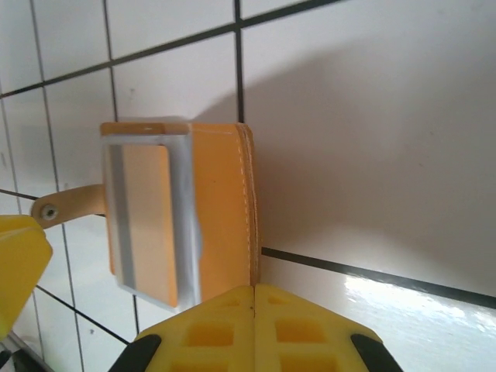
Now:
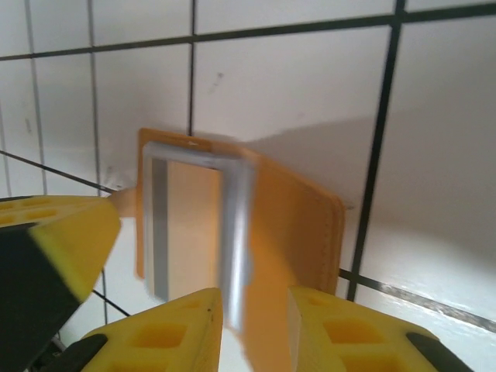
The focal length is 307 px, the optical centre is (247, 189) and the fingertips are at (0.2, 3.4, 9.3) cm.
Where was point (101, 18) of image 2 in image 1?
[47, 55]
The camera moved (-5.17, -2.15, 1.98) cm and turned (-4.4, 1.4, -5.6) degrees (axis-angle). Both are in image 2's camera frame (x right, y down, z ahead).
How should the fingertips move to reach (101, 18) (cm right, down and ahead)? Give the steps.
In image 1: (47, 55)
Lens distortion: small
Corrected for the turn = (47, 55) rotated by (4.4, -1.4, 5.6) degrees = (44, 3)
Shift in x = 44 - 101 = -57 px
Pixels from centre = 44 - 247 = -203 px
Depth = (focal length * move right - pixels from centre * move ahead) / shift = (307 * (-5.17) - (-203) * 1.98) / (-57) = (-1587.19 - (-401.94)) / (-57) = -1185.25 / (-57) = 20.8 cm
Right of the camera: about -10.1 cm
Down from the camera: about -11.6 cm
From the fingertips = (right, down, depth) - fingertips = (-10.1, -11.6, 20.8) - (0.2, 3.4, 9.3) = (-10.3, -15.0, 11.5) cm
If I closed now, would that point be between the fingertips? no
